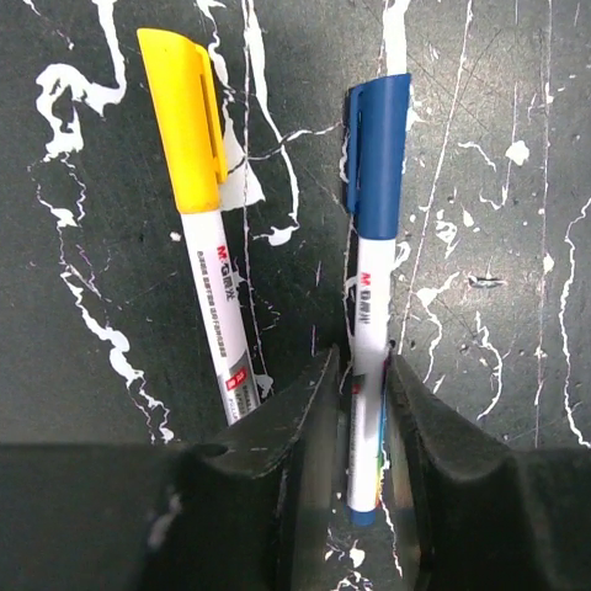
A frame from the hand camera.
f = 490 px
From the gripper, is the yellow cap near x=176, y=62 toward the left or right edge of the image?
Left
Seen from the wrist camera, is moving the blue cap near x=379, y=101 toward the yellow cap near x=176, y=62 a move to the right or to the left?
Left
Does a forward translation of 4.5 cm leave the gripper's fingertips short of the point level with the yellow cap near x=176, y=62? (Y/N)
N
